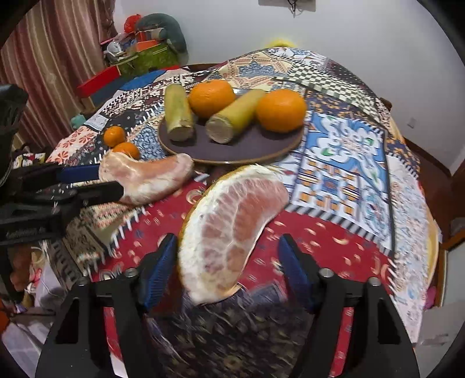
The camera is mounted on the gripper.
If a grasp were aimed at the exact centre of this view, on which side of the desk cloth at x=320, y=233 would the gripper close, right or left?

left

With 12 o'clock as straight ahead, which is closer to the direction of the desk cloth at x=320, y=233 for a viewer at the camera looking where it looks: 3 o'clock or 9 o'clock?

3 o'clock

